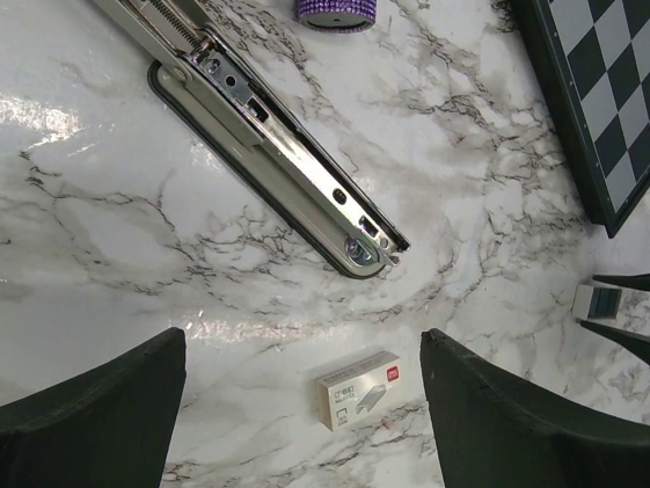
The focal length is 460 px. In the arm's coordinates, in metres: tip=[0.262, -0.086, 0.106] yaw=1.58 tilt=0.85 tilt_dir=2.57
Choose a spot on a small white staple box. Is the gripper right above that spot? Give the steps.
Small white staple box: at (355, 392)
Spot straight below the gripper: (212, 288)
Error right in the picture: about 0.078 m
Error up in the picture: about -0.071 m
Picture right, in the arm's axes = (cos(yaw), sin(yaw)) = (cos(1.58), sin(1.58)) = (-0.009, 1.000)
Picture up, in the arm's axes = (-sin(yaw), cos(yaw)) = (-1.000, -0.009)
Move = error right * picture right + error up * picture up = 0.078 * (-0.009, 1.000) + (-0.071) * (-1.000, -0.009) = (0.070, 0.079) m
Goal = tip + move = (0.262, -0.086) + (0.070, 0.079) = (0.332, -0.007) m
Length of the move = sqrt(0.070^2 + 0.079^2) = 0.106 m
Lined up (within 0.02 m)? 0.106 >= 0.02, so no
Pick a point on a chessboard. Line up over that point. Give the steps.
Chessboard: at (610, 56)
Spot straight below the gripper: (212, 288)
Error right in the picture: about 0.291 m
Error up in the picture: about 0.141 m
Picture right, in the arm's axes = (cos(yaw), sin(yaw)) = (cos(1.58), sin(1.58)) = (-0.009, 1.000)
Picture up, in the arm's axes = (-sin(yaw), cos(yaw)) = (-1.000, -0.009)
Move = error right * picture right + error up * picture up = 0.291 * (-0.009, 1.000) + 0.141 * (-1.000, -0.009) = (-0.144, 0.290) m
Goal = tip + move = (0.262, -0.086) + (-0.144, 0.290) = (0.118, 0.204) m
Length of the move = sqrt((-0.144)^2 + 0.290^2) = 0.324 m
Already lined up (within 0.02 m)? 0.324 >= 0.02, so no
